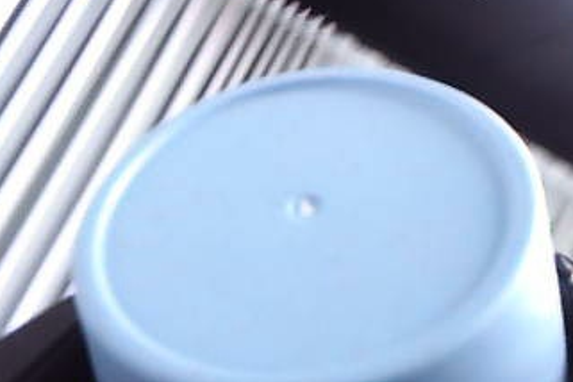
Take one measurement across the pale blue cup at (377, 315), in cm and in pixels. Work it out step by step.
Physical size ~ 5.4 cm
Endpoints: (87, 344), (560, 297)
Size in pixels = sqrt((560 - 87)**2 + (344 - 297)**2) = 475 px
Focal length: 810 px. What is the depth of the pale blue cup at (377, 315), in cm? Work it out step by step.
Depth = focal length * physical size / size in pixels = 810 * 5.4 / 475 = 9.2 cm
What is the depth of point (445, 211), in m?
0.09
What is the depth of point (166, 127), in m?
0.11
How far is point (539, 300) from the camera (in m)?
0.09
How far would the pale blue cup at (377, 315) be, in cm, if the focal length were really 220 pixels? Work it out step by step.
Depth = focal length * physical size / size in pixels = 220 * 5.4 / 475 = 2.5 cm
